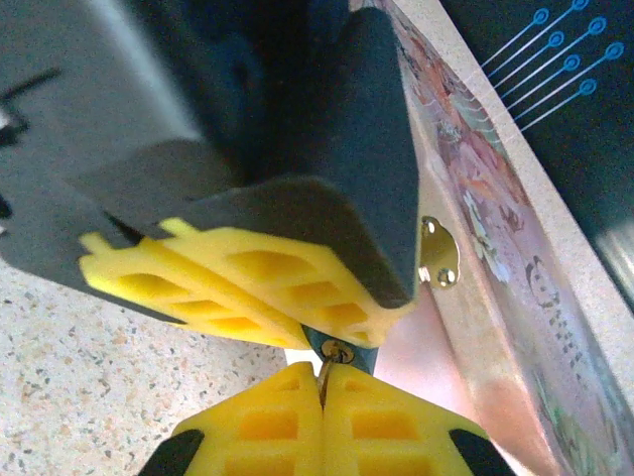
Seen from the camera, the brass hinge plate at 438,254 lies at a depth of 12.0 cm.
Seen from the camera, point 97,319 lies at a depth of 17.1 cm.
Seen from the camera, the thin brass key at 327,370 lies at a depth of 8.7 cm.
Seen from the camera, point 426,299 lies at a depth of 12.3 cm.
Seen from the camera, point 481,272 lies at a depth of 11.9 cm.
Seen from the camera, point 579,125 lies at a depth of 50.0 cm.
